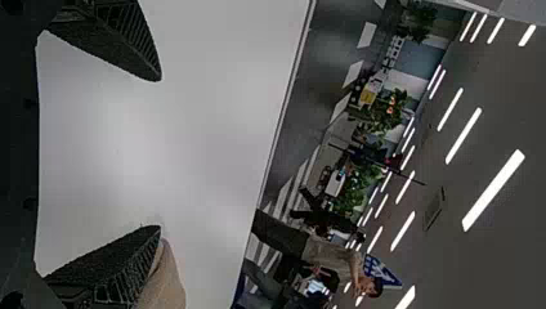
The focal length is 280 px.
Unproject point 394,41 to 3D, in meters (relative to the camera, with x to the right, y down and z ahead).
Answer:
(4.215, -3.872, 9.614)

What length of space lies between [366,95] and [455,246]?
501.1 cm

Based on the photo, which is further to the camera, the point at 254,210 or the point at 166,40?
the point at 254,210

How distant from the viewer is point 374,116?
8404 millimetres

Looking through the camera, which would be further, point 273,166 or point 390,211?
point 390,211

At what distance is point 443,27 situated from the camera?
917.4 centimetres

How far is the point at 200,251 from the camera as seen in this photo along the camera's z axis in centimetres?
51.0

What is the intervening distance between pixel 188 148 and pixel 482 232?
4209mm

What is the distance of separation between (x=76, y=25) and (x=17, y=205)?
83mm

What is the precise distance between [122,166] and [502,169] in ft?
14.24

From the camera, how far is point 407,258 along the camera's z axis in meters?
5.61

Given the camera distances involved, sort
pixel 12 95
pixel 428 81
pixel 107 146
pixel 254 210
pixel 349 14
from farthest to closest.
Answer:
pixel 428 81 > pixel 349 14 > pixel 254 210 > pixel 107 146 > pixel 12 95

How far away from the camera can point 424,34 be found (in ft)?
30.64

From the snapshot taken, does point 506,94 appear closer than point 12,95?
No

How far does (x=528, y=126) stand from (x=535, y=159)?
618 millimetres

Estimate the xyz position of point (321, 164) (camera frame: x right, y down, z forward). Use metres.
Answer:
(1.278, 0.289, 7.427)

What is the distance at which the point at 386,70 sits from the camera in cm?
979.9

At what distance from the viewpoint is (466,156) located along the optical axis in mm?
4854

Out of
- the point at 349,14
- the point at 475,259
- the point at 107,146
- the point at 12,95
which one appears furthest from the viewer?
the point at 349,14

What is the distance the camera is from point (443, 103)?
26.034ft

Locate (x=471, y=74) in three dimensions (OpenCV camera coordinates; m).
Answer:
(4.707, -1.880, 6.537)

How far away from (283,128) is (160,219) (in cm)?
336.8

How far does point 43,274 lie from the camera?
0.749ft
